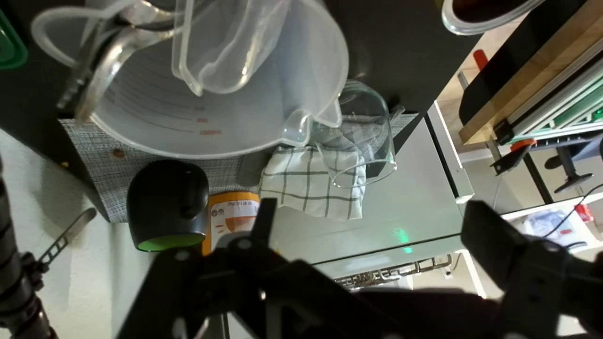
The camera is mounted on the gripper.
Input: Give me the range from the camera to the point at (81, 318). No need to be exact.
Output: approx. 44 cm
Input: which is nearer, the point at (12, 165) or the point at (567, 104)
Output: the point at (12, 165)
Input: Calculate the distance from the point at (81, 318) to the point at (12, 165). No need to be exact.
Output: approx. 21 cm
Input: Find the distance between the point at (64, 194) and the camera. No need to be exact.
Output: approx. 45 cm
